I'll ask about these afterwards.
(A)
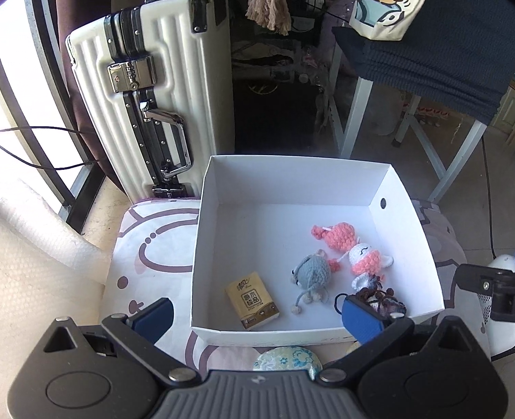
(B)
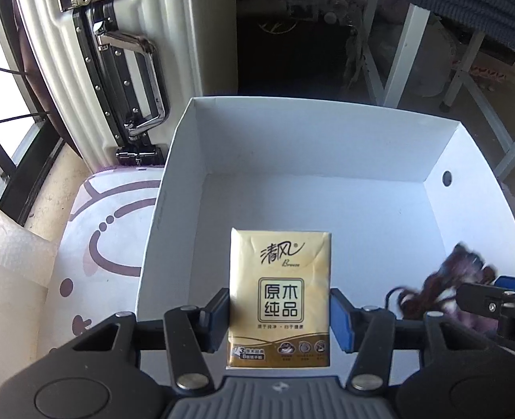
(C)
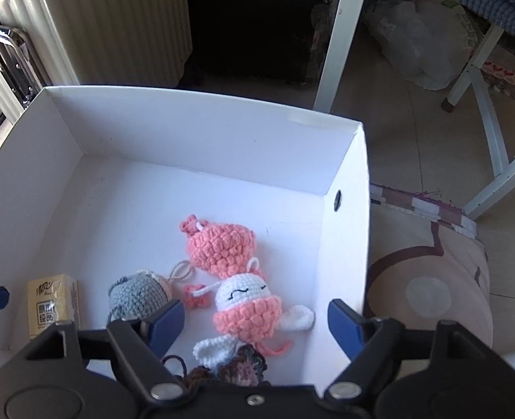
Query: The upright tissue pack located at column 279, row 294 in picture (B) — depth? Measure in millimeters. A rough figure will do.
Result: 127
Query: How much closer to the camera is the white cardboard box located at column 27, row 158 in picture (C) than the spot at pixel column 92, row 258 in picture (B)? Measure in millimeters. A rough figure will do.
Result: 74
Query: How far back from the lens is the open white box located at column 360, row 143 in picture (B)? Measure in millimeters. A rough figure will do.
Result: 318
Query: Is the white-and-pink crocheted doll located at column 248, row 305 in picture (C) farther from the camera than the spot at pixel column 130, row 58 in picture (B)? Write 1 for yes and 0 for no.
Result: 0
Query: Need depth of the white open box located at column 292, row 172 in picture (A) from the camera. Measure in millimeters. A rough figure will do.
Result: 413
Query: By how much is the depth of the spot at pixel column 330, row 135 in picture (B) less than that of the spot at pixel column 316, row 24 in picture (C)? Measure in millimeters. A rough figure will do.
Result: 182
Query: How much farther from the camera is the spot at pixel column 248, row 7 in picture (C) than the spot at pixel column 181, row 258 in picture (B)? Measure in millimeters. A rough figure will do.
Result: 232
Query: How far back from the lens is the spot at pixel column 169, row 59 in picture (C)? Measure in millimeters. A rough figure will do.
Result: 498
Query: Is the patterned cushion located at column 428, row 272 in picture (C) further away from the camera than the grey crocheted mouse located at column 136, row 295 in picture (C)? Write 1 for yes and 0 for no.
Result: 1
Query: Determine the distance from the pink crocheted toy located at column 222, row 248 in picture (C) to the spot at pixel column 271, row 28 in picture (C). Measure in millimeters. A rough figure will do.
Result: 479
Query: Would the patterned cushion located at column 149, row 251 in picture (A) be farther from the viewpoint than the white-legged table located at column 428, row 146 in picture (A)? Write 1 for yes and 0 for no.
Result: 0
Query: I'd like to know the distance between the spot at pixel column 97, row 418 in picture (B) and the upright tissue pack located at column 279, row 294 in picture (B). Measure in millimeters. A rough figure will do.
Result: 96
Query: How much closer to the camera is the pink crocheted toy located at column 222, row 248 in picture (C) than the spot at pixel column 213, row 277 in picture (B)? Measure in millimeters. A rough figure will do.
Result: 50
